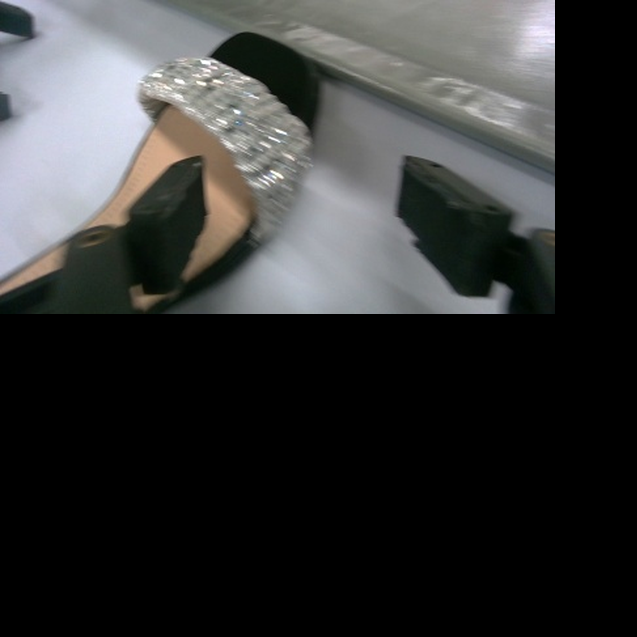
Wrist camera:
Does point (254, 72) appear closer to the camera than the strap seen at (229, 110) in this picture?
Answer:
No
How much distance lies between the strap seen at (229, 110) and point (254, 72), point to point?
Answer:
~4.9 centimetres
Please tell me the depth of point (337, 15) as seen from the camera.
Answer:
~18.3 centimetres
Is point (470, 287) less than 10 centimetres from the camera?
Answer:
Yes
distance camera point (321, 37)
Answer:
~17.6 centimetres
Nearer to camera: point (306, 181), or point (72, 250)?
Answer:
Point (72, 250)
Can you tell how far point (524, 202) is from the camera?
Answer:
~11.1 centimetres
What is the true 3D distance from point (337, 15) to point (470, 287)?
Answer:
~16.8 centimetres
